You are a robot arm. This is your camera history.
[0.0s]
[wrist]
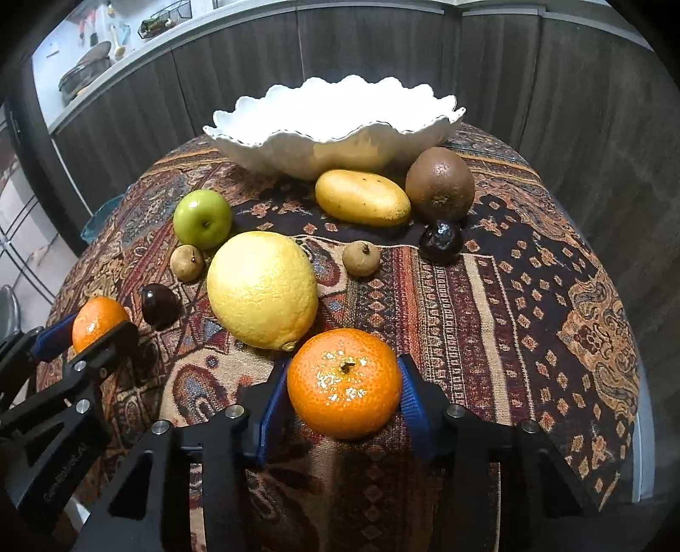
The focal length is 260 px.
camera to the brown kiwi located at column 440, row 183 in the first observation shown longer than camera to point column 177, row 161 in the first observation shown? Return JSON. {"answer": false}
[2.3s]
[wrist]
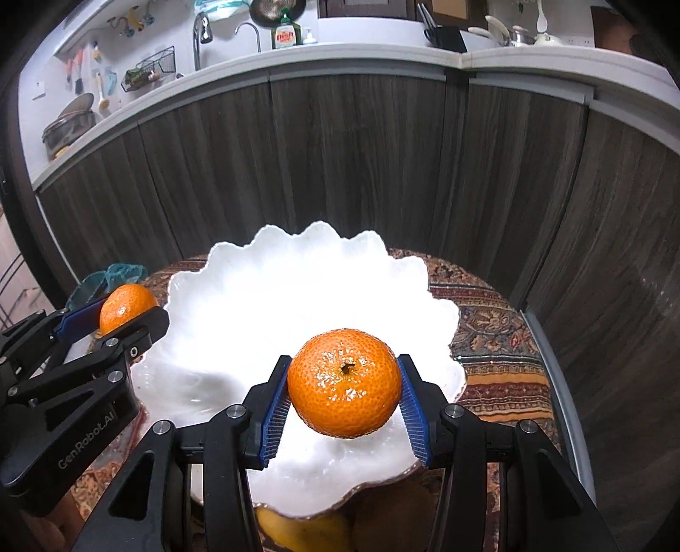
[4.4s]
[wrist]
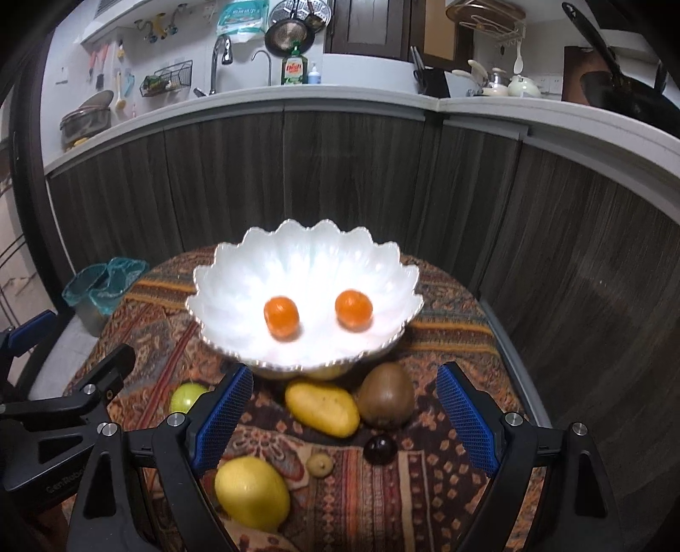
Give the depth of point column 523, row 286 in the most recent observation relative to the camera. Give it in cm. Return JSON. {"answer_cm": 35.6}
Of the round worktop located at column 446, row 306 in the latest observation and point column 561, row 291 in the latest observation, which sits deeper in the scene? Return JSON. {"answer": "round worktop located at column 446, row 306 in the latest observation"}
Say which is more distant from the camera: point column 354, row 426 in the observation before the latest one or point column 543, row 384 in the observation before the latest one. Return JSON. {"answer": "point column 543, row 384 in the observation before the latest one"}
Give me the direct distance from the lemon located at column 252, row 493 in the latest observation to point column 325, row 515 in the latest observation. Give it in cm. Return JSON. {"answer_cm": 7.0}
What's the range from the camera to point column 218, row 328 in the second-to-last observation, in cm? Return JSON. {"answer_cm": 26.1}
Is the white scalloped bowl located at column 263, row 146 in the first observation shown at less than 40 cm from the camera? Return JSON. {"answer": true}
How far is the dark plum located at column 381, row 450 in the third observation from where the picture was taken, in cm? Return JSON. {"answer_cm": 19.2}
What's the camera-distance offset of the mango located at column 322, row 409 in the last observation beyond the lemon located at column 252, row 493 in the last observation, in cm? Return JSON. {"answer_cm": 8.0}
